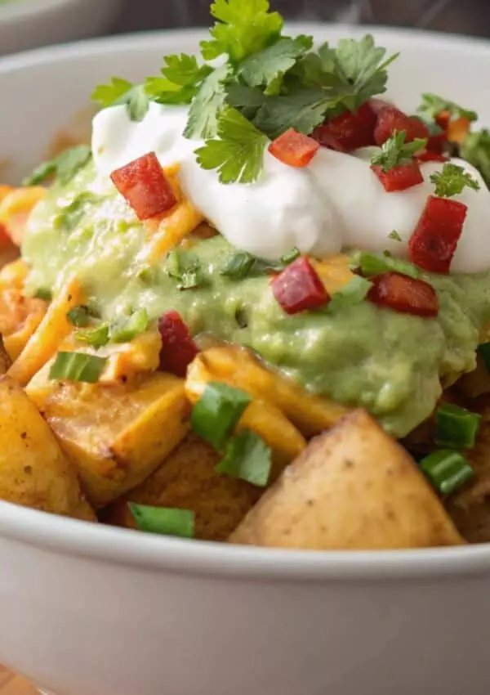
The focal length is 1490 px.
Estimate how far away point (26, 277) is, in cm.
34.9
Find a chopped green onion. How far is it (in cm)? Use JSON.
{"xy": [382, 265], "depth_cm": 30.4}
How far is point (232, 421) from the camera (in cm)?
28.5
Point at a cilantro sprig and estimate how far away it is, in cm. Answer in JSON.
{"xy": [443, 105], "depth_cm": 38.4}
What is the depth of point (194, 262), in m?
0.31
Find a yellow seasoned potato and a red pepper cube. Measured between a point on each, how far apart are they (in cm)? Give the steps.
Yellow seasoned potato: pixel (350, 498), depth ≈ 26.7 cm
Red pepper cube: pixel (437, 234), depth ≈ 31.2 cm
Difference in the image plane ≈ 5.5 cm
Depth difference = 31.2 - 26.7 = 4.5 cm
Straight-line distance = √(difference in the image plane² + depth difference²) = √(5.5² + 4.5²) = 7.1 cm
